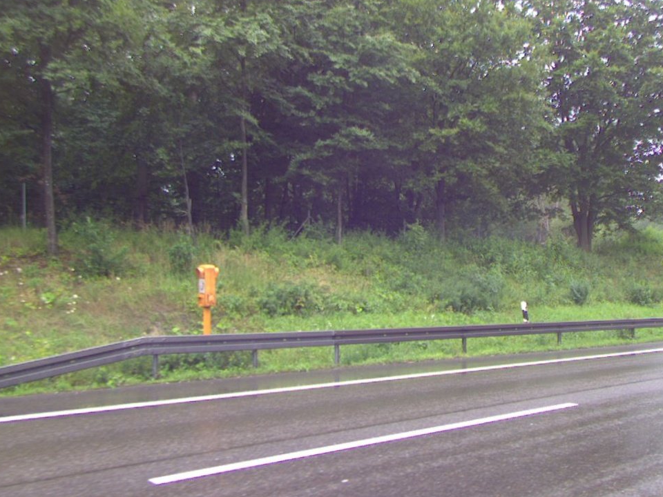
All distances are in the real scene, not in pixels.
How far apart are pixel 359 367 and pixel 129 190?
958 inches

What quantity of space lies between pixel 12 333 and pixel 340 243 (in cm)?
1262

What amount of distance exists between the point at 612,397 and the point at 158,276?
37.1 ft

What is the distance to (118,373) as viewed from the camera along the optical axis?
11.3 metres

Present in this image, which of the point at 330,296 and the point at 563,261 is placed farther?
the point at 563,261

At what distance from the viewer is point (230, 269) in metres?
18.6

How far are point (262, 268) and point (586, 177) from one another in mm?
20285

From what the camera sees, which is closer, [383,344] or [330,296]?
[383,344]

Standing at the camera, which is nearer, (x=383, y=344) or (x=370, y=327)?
(x=370, y=327)

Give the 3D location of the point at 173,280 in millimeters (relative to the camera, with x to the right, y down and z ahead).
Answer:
(-3856, 773, 16795)

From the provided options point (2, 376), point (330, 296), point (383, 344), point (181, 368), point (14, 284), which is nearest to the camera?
point (2, 376)

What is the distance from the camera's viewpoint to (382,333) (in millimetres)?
15001

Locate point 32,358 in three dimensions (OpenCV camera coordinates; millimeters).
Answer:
(-4619, 1654, 10671)

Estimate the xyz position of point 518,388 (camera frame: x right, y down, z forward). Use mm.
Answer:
(2888, 2080, 10405)

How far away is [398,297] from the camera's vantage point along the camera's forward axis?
19469 mm

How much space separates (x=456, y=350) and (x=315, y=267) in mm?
5641

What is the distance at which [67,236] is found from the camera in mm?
18069

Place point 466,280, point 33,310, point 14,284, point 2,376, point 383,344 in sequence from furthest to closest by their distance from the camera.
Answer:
1. point 466,280
2. point 383,344
3. point 14,284
4. point 33,310
5. point 2,376

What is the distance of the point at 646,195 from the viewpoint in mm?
33615

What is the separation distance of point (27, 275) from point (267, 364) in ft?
19.8

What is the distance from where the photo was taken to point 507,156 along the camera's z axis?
24416mm

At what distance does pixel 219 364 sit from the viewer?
504 inches

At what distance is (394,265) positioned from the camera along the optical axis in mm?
22956
